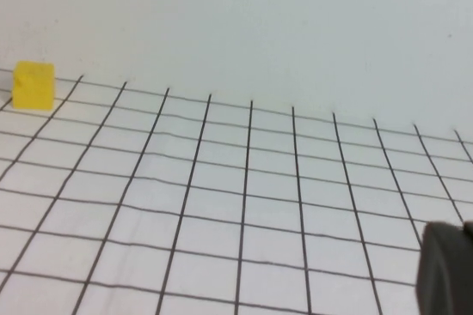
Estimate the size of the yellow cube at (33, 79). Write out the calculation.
Real span ≈ 4.6 cm
Edges: (32, 108), (34, 63)
Span in the image = √((34 - 32)² + (108 - 63)²) = 45 px
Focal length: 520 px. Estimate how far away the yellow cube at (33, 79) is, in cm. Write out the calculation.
Distance = focal length · real span / span in the image = 520 · 4.6 / 45 = 53.2 cm
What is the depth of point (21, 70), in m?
0.50
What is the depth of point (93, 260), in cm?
35.4
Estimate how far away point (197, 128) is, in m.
0.52
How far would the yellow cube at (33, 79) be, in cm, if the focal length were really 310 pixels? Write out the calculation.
Distance = focal length · real span / span in the image = 310 · 4.6 / 45 = 31.7 cm
